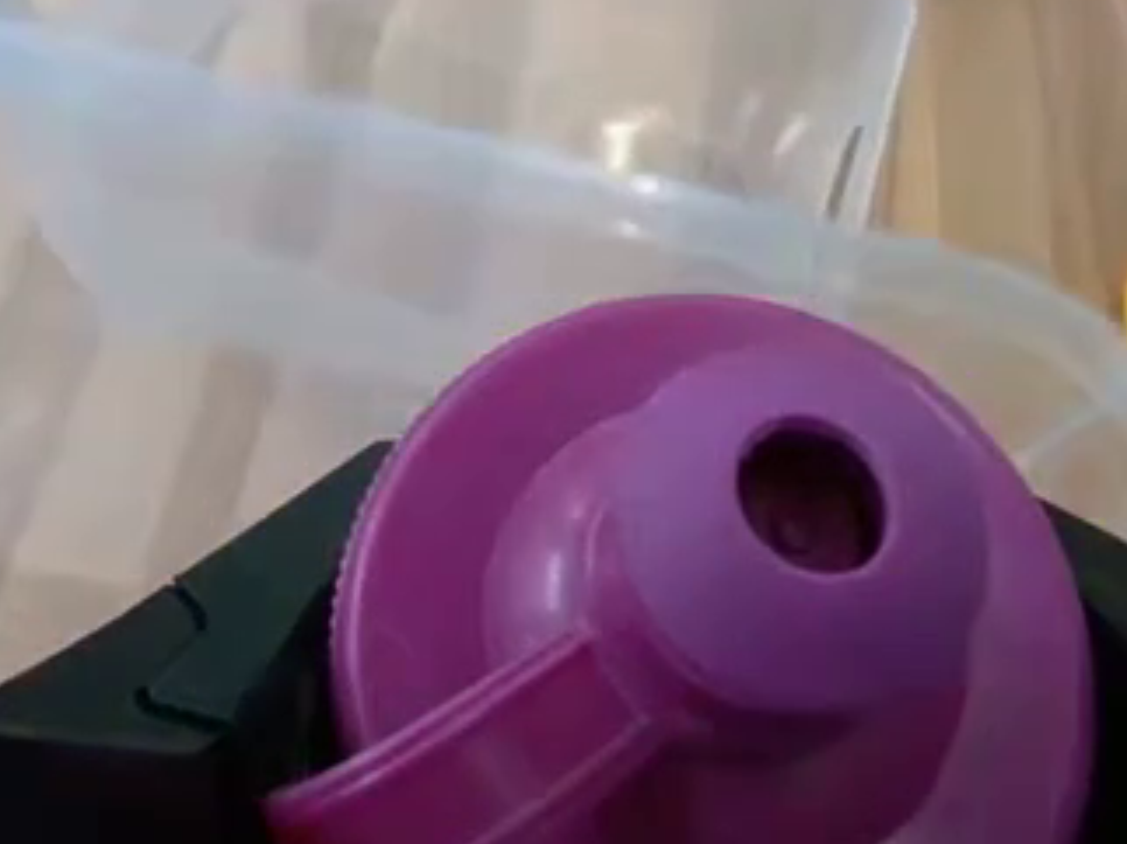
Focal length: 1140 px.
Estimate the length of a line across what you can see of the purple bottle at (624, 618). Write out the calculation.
Physical size ≈ 4.8 cm
Edges: (334, 618), (1079, 618)
Apparent size = 1079 - 334 = 745 px
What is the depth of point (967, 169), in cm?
36.0
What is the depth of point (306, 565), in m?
0.078
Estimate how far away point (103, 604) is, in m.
0.248
